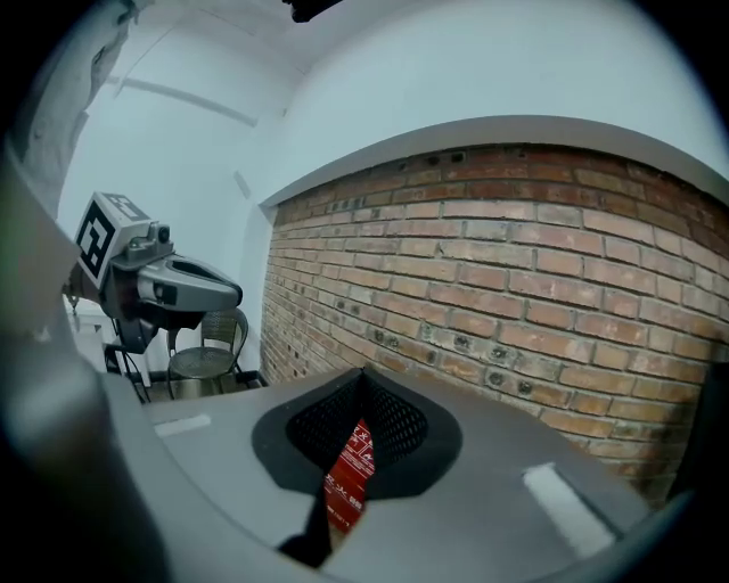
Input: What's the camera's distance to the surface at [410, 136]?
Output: Depth: 36.8 cm.
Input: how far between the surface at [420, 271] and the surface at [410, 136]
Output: Approximately 37.9 cm.
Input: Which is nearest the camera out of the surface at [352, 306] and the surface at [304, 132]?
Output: The nearer one is the surface at [352, 306].
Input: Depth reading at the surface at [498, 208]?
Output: The surface at [498, 208] sits about 34.7 cm away.
